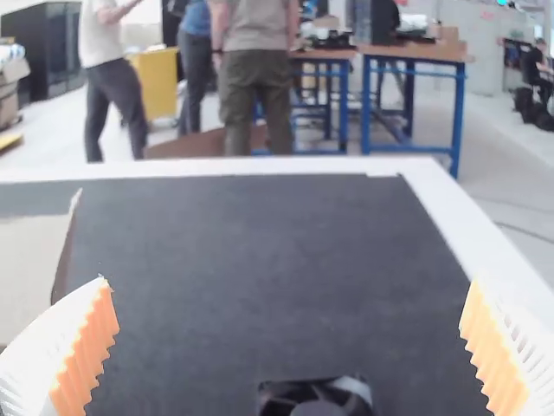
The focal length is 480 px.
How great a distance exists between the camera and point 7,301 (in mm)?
321

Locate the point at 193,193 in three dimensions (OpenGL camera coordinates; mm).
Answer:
(-174, 47, -908)

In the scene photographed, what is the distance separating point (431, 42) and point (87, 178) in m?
2.450

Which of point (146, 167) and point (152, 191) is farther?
point (146, 167)

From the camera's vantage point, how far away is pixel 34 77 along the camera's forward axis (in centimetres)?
650.5

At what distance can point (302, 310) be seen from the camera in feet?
1.741

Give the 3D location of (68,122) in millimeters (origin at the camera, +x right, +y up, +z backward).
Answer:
(-2825, 1260, -5579)

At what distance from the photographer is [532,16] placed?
6.099 meters

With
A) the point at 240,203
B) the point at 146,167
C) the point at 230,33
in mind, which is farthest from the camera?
the point at 230,33

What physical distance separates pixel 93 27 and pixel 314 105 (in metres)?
2.457

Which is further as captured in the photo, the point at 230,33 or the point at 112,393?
the point at 230,33

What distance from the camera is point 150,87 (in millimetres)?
4543

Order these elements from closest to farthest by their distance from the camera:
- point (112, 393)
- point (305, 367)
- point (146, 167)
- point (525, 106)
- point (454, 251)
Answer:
point (112, 393) → point (305, 367) → point (454, 251) → point (146, 167) → point (525, 106)

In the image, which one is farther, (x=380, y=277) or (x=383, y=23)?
(x=383, y=23)

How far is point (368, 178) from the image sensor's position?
0.983m

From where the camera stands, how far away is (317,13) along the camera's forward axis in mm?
3468

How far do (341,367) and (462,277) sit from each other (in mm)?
244

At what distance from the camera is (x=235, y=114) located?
94.68 inches

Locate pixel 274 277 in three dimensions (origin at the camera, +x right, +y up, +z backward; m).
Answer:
(-0.011, -0.075, -0.603)

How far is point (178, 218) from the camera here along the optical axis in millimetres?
788

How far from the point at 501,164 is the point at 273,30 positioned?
2.567 metres

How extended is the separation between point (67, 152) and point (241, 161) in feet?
12.580

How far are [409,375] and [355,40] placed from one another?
258.5 centimetres
